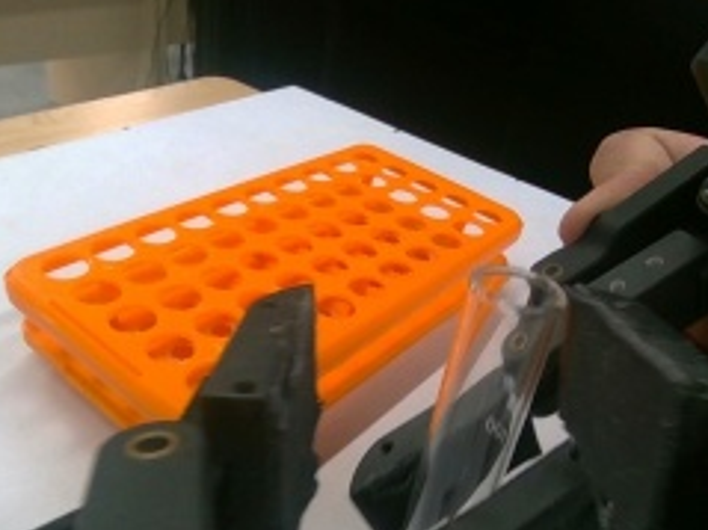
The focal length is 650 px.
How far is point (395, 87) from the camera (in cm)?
130.4
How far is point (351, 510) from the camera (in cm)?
25.2
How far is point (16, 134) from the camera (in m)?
0.50
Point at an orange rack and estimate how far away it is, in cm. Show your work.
Position in the image: (351, 223)
Endpoints: (60, 369), (514, 214)
Apparent size = √((514 - 60)² + (369 - 214)²) = 480 px
Actual size ≈ 24.3 cm
Distance = focal length × actual size / apparent size = 650 × 24.3 / 480 = 32.9 cm
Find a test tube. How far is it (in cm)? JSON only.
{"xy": [508, 330], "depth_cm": 9.4}
